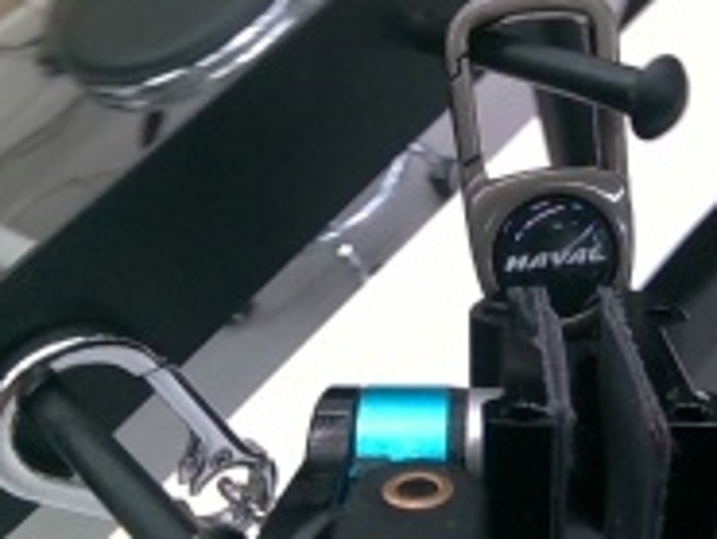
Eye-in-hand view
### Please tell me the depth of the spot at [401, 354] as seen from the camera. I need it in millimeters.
336

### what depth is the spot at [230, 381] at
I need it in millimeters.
1214

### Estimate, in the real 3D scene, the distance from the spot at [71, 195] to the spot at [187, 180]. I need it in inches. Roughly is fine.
64

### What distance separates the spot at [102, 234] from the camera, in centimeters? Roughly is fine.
10

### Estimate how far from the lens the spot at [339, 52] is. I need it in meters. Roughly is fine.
0.11

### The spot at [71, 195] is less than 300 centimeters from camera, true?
yes

